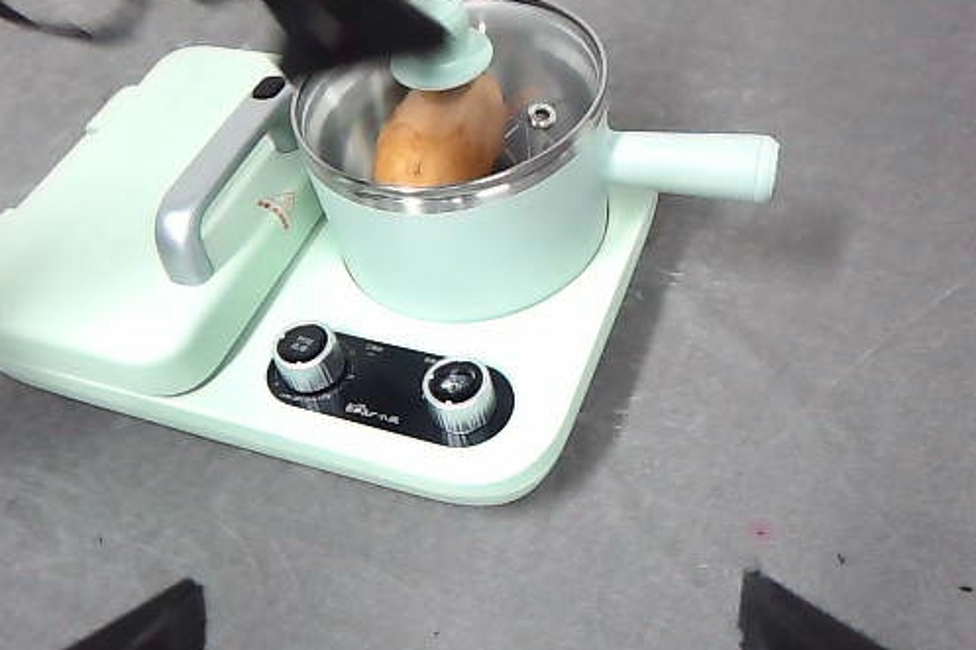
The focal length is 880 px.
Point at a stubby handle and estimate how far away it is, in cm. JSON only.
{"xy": [694, 163], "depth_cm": 42.4}
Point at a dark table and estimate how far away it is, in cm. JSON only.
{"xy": [888, 415], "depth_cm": 45.7}
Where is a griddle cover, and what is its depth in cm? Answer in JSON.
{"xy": [114, 250], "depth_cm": 48.6}
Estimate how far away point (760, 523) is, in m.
0.433
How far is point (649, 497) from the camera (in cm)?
45.0
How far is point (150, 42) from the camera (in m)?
0.791
